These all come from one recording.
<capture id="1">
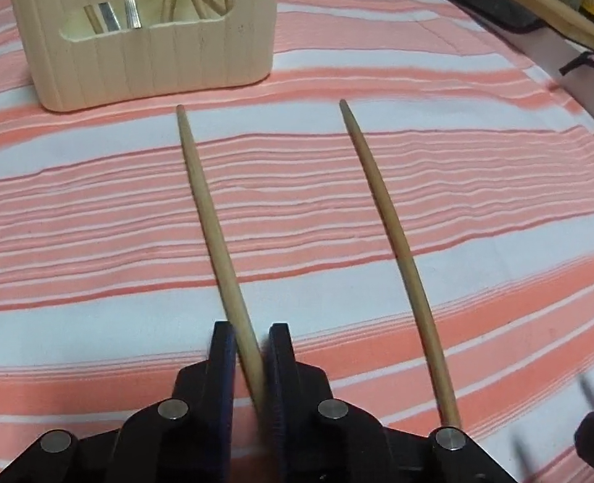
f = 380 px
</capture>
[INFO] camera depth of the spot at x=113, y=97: 8 inches.
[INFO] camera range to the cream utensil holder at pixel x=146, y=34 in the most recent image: 7 inches.
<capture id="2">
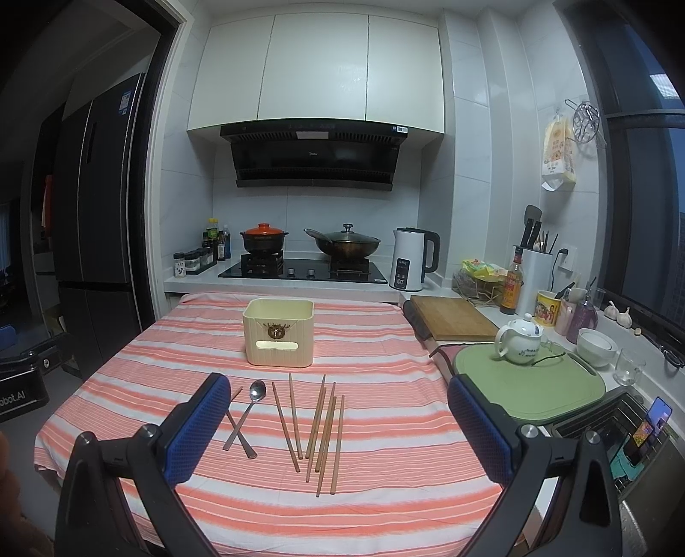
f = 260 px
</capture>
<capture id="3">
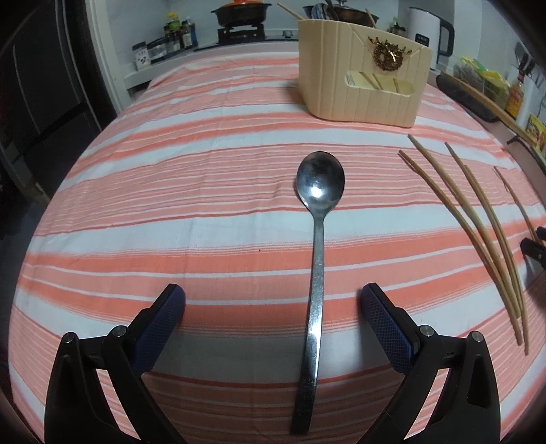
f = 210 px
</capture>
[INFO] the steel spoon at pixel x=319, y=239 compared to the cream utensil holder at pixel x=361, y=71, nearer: The steel spoon.
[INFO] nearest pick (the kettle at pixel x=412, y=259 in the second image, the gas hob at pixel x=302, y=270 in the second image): The kettle.
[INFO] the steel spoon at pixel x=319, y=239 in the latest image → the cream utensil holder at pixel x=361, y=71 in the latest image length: 7 inches.
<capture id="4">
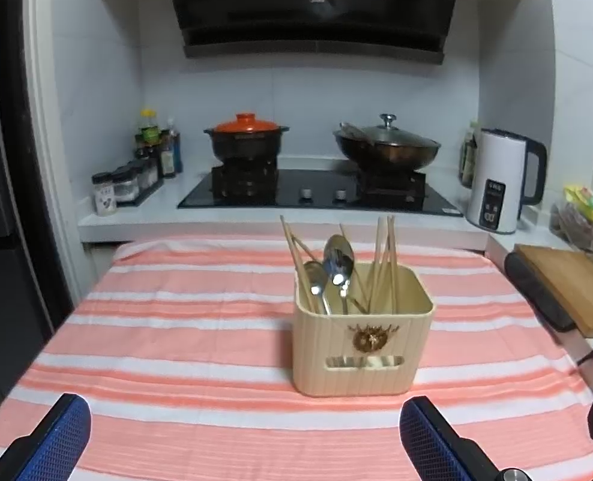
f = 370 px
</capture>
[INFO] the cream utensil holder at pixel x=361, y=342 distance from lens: 15 inches.
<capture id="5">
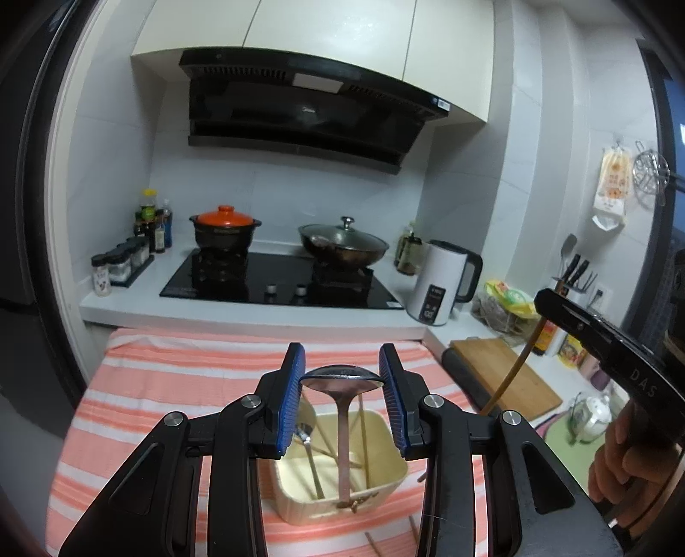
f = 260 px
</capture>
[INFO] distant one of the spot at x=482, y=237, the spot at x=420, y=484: The spot at x=482, y=237.
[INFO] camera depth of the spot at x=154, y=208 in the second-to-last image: 36 inches.
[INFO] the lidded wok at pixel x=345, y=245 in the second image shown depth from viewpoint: 45 inches.
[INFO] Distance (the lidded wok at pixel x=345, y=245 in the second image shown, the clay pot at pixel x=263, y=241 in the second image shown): 15 inches.
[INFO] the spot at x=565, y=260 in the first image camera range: 7 inches.
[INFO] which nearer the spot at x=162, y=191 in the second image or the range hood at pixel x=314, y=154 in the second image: The spot at x=162, y=191 in the second image.
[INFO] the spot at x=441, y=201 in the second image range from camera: 44 inches.
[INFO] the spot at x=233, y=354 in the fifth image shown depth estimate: 22 inches.
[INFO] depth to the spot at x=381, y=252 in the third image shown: 5 inches.
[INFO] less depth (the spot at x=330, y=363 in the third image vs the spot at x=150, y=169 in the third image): The spot at x=330, y=363 in the third image.
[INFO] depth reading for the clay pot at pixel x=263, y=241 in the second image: 47 inches.
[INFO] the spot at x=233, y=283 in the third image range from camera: 5 inches.
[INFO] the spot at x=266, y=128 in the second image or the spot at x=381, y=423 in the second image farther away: The spot at x=266, y=128 in the second image.
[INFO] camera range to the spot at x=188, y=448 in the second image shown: 3 inches.
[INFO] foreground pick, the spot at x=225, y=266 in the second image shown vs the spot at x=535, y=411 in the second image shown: The spot at x=535, y=411 in the second image shown.
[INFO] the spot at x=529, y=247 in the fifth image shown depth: 31 inches.
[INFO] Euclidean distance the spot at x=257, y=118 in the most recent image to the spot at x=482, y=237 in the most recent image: 35 inches.
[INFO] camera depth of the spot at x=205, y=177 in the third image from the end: 7 inches.
